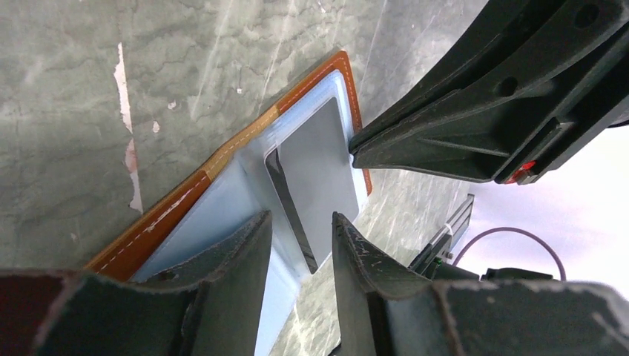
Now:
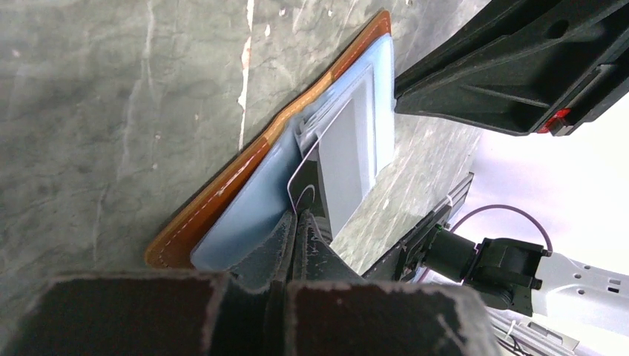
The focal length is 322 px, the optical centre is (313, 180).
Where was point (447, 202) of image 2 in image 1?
[446, 231]
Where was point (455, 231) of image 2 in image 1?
[460, 260]
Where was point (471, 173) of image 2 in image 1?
[471, 195]
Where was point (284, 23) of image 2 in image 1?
[177, 114]
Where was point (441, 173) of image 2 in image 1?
[431, 206]
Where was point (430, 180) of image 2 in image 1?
[418, 216]
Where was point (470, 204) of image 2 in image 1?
[475, 227]
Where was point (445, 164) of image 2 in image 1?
[434, 195]
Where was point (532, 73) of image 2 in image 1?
[480, 117]
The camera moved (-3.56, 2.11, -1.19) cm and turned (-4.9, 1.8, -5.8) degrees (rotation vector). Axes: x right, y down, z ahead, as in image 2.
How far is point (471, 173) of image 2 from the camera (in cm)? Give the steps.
Same point in image 1: (471, 195)
Lens distortion: small
With the camera's turn undone = (471, 195) rotated by (4.9, -1.8, 5.8) degrees = (457, 183)
Parallax in x = 457 - 471 = -14 px
Pixels from centre = 457 - 313 = 144 px
Depth = (focal length * move right - pixels from centre * move ahead) / parallax = (322 * (-3.56) - 144 * (-1.19)) / (-14) = (-1146.32 - (-171.36)) / (-14) = -974.96 / (-14) = 69.6 cm
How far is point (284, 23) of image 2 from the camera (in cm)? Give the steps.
Same point in image 1: (177, 114)
Lens distortion: small
With the camera's turn undone = (177, 114) rotated by (4.9, -1.8, 5.8) degrees = (171, 69)
Parallax in x = 171 - 284 = -113 px
Pixels from centre = 171 - 313 = -142 px
Depth = (focal length * move right - pixels from centre * move ahead) / parallax = (322 * (-3.56) - (-142) * (-1.19)) / (-113) = (-1146.32 - 168.98) / (-113) = -1315.3 / (-113) = 11.6 cm
